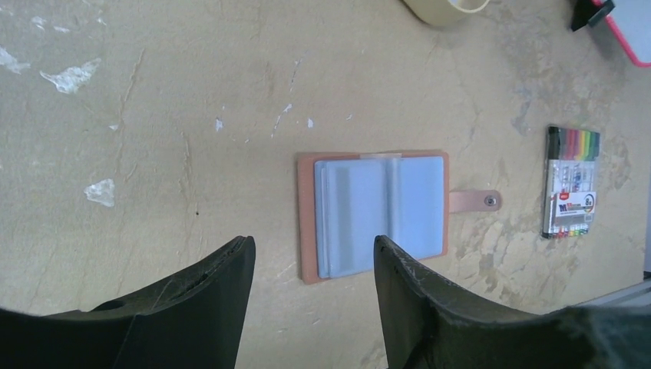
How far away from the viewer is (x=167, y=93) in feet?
0.715

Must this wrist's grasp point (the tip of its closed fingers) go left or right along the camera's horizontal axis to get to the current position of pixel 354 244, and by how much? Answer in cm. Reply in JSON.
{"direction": "right", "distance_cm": 2.8}

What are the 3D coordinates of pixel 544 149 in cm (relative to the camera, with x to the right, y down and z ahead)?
(26.8, -4.8, 41.0)

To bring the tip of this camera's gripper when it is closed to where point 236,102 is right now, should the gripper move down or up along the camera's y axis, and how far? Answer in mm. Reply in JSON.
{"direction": "up", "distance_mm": 86}

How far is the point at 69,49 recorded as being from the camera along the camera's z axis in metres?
0.193

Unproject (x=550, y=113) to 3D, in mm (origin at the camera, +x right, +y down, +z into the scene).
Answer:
(277, -93, 411)

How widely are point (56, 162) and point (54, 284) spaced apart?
0.073 meters

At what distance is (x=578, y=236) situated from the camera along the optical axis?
458 mm

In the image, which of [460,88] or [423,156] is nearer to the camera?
[423,156]

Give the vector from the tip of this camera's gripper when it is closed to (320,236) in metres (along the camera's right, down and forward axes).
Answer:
(0.000, 0.014, 0.119)

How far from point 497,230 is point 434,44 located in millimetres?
217

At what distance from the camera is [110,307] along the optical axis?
69mm

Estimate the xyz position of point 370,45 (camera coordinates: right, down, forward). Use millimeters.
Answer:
(35, -123, 286)

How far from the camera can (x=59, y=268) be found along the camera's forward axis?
7.76 inches

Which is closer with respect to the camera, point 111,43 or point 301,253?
point 111,43

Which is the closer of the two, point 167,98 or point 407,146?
point 167,98

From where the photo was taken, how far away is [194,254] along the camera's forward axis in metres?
0.232

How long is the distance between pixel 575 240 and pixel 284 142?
1.442ft

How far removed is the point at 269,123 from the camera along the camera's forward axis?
25.0cm

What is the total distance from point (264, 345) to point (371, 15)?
289 millimetres

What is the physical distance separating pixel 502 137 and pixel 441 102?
0.329 ft

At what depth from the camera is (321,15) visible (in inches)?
10.40

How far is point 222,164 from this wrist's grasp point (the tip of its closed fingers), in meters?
0.120

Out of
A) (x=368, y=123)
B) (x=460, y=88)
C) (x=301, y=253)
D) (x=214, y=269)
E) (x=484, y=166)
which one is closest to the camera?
(x=214, y=269)

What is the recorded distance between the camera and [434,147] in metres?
0.327

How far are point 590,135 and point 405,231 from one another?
320 millimetres

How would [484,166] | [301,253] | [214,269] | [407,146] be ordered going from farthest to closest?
[484,166], [407,146], [301,253], [214,269]
